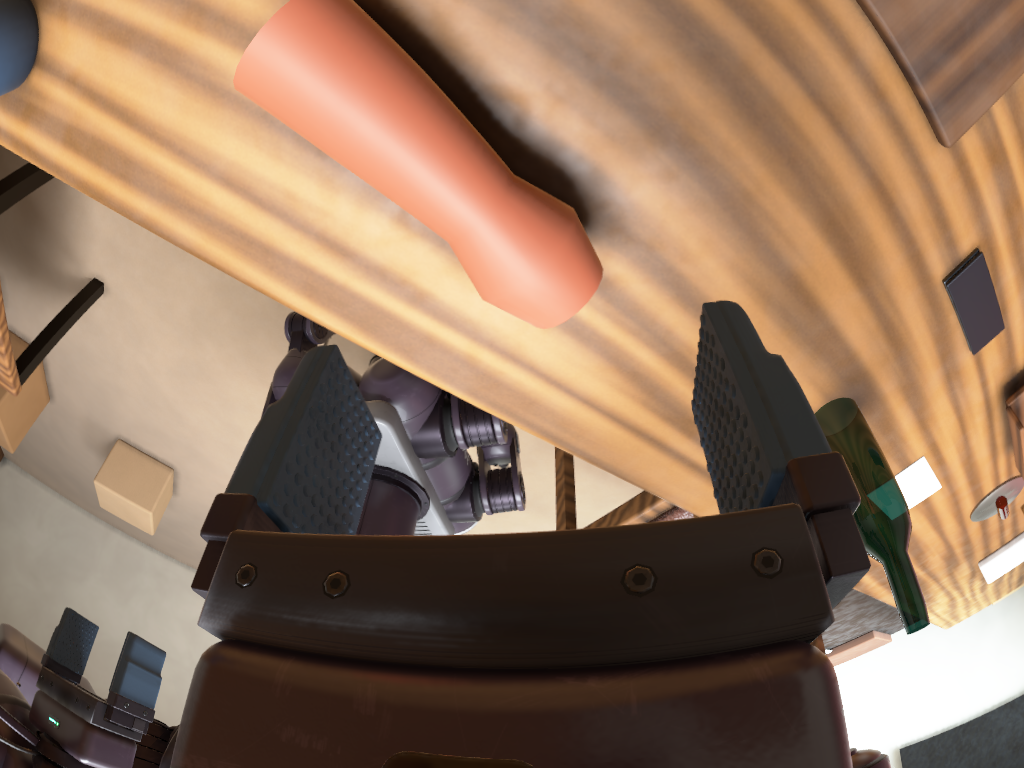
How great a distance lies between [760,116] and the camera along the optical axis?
0.253 meters

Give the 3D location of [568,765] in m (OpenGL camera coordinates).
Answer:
(0.006, -0.042, -0.042)

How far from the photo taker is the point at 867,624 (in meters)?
1.519

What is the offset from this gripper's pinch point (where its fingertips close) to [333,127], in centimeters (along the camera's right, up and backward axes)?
(-9.1, 12.5, -7.6)

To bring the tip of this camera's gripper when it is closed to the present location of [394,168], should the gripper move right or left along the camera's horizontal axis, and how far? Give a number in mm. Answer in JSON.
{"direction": "left", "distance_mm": 62}

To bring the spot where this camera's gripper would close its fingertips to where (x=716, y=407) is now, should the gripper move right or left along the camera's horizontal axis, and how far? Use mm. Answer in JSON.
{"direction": "right", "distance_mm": 45}

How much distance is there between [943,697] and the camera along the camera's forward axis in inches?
54.42

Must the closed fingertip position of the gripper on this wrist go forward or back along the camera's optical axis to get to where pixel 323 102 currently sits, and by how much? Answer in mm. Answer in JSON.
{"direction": "forward", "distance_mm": 65}

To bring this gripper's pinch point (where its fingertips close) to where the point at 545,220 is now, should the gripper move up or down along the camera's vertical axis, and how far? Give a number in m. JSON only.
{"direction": "up", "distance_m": 0.088}

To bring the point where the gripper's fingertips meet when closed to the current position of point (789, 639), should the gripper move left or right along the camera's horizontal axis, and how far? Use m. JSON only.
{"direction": "right", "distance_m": 0.033}

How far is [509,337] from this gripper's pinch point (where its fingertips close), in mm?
260

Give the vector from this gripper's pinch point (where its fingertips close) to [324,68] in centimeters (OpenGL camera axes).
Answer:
(-9.2, 14.8, -5.5)

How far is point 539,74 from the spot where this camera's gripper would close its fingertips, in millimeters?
218

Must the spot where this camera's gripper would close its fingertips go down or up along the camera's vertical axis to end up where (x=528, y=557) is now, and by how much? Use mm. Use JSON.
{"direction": "down", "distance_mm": 26}

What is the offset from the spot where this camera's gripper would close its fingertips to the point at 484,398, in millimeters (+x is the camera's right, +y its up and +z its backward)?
(-27, -15, -306)

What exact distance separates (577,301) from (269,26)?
0.743ft

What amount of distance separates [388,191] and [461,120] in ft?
0.180

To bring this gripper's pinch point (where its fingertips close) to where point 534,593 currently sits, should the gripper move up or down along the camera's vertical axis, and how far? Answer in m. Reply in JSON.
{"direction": "down", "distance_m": 0.029}

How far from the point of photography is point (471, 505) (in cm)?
96.6

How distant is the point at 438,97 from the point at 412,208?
63 mm
